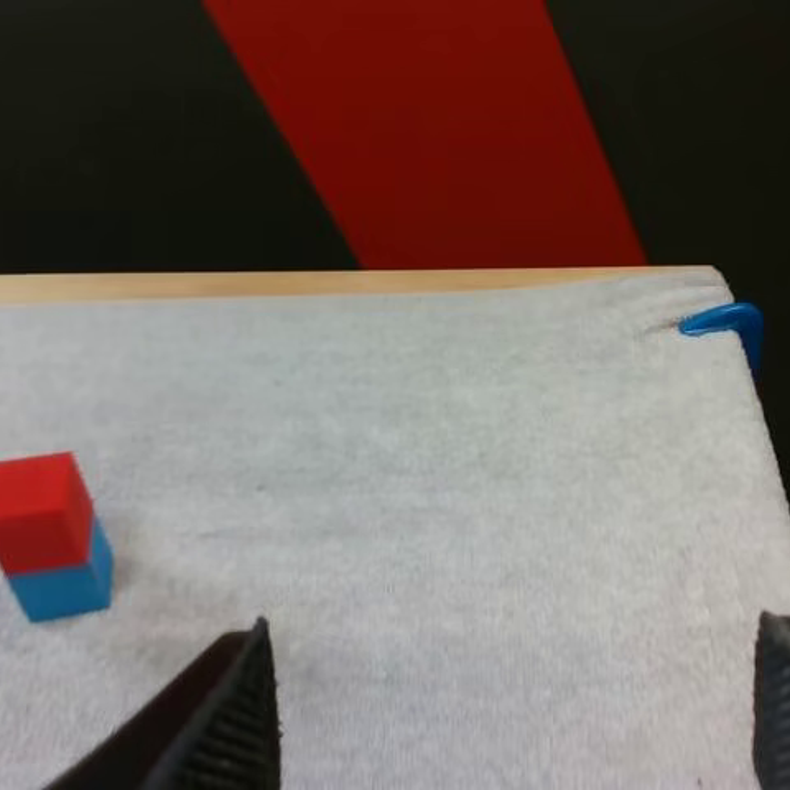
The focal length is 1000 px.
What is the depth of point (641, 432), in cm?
59.7
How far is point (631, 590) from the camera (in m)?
0.509
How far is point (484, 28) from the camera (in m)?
0.895
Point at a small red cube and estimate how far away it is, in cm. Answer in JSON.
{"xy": [37, 506], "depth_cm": 46.1}
